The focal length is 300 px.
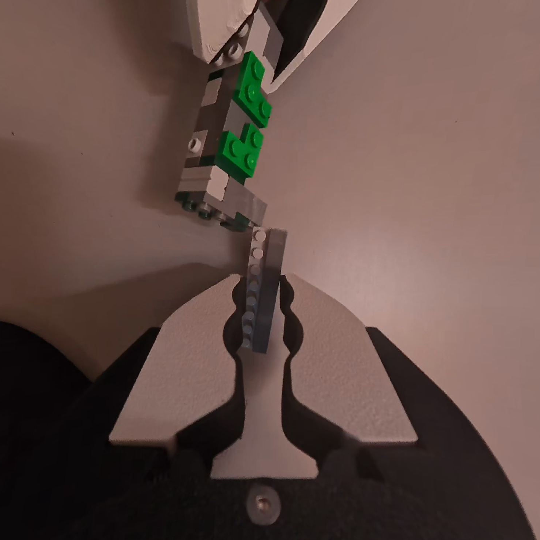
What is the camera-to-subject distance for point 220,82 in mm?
109

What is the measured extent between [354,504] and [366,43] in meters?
0.19

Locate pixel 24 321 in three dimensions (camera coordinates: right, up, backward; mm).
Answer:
(-119, -26, -139)

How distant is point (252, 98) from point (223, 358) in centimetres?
8.6

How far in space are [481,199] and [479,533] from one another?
0.18 m

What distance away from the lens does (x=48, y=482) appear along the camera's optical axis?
5.1 cm

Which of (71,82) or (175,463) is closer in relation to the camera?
(175,463)

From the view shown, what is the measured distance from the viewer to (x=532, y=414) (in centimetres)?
19.6

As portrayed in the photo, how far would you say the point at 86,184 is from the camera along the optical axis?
14.1cm

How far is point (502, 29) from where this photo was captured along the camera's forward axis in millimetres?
173

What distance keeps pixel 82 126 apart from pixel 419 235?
0.589 ft

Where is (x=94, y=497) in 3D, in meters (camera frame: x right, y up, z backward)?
(-0.032, -0.042, -0.049)

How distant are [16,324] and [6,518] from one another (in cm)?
12.1

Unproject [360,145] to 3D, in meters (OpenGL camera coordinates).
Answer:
(0.047, 0.064, -0.164)

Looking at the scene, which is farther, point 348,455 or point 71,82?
point 71,82

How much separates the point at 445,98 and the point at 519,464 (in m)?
0.24

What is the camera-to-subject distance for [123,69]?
0.14 metres

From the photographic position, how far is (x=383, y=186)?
16.7cm

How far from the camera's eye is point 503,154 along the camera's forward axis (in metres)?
0.18

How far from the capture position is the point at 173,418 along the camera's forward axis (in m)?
0.06
